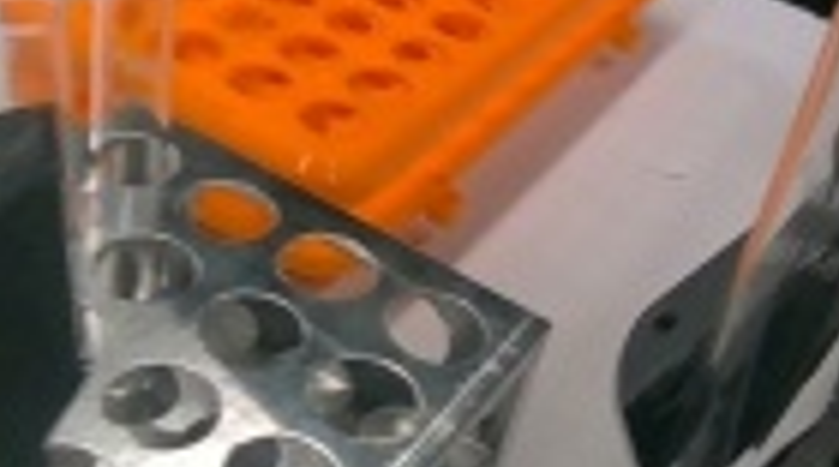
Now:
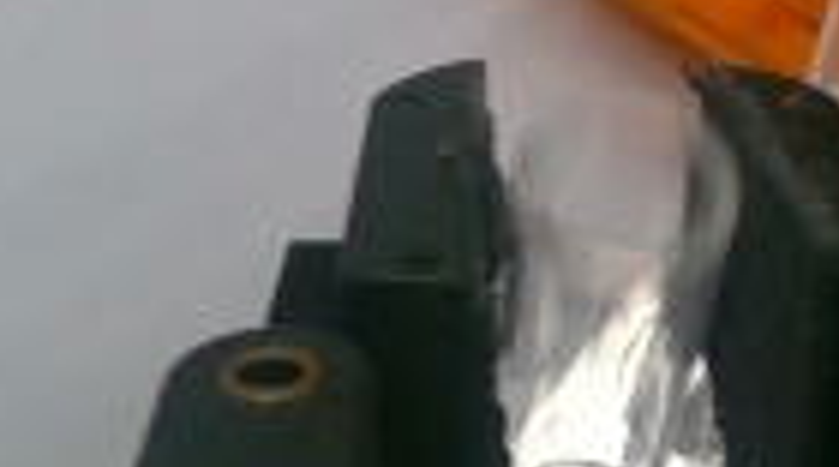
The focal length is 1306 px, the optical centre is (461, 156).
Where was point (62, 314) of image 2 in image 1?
out of view
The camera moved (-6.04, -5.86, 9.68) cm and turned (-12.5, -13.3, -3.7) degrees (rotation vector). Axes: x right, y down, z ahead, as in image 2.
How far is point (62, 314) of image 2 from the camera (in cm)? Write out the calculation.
Same point in image 1: out of view, so can't triangulate
Estimated depth ≈ 21.8 cm
